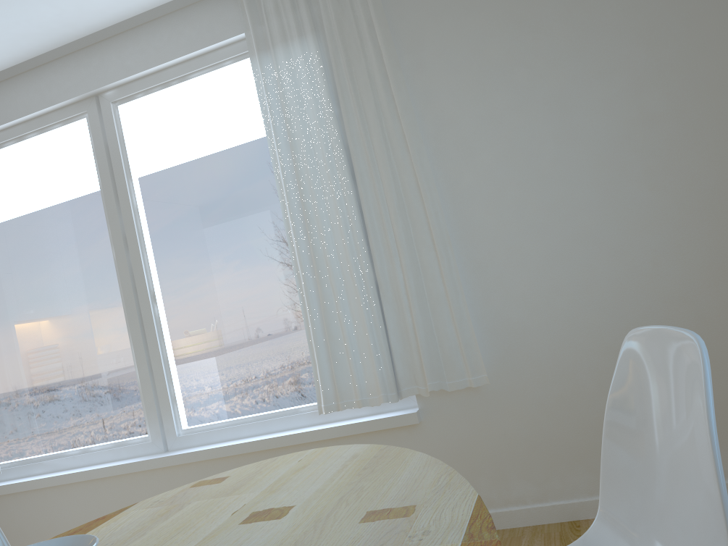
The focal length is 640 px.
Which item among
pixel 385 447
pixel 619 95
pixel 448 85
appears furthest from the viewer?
pixel 448 85

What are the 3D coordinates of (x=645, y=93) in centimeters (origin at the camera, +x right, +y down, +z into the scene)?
(114, -72, 254)

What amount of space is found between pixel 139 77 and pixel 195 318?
4.24ft

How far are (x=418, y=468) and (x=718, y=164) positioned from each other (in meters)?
1.92

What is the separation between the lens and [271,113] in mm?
2957

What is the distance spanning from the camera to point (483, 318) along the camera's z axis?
277cm

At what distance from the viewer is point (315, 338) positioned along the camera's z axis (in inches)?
114

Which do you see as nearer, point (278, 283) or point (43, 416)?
point (278, 283)

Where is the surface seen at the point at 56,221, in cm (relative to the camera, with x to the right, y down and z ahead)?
(-170, -28, 354)

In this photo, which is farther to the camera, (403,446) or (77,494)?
(77,494)

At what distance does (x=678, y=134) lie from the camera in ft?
8.24

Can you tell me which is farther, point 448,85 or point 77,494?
point 77,494

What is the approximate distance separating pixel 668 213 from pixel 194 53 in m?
2.33

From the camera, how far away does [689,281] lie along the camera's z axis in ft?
8.28

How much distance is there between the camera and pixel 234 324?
3.23 metres

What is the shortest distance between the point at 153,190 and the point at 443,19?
171cm

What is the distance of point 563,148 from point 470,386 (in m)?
1.07

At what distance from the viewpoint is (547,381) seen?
2702 mm

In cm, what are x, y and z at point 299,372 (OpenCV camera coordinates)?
(-31, 48, 314)

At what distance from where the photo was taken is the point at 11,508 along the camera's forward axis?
3.56 meters

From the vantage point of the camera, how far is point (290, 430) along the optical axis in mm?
3107

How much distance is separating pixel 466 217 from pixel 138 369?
1871mm

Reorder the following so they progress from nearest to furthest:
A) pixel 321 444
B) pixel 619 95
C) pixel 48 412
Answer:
pixel 619 95 → pixel 321 444 → pixel 48 412
